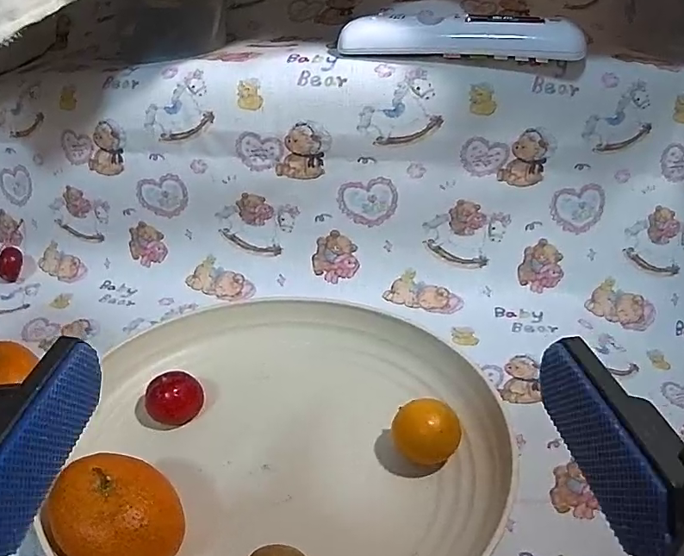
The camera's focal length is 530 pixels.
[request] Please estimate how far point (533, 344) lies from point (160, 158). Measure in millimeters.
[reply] About 249 millimeters
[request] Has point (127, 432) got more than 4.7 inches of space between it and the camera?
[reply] Yes
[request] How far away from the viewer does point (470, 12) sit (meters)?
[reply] About 0.343 meters
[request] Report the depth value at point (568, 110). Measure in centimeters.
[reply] About 26.7 centimeters
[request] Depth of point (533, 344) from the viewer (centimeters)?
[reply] About 28.1 centimeters
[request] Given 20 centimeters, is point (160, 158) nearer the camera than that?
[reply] No
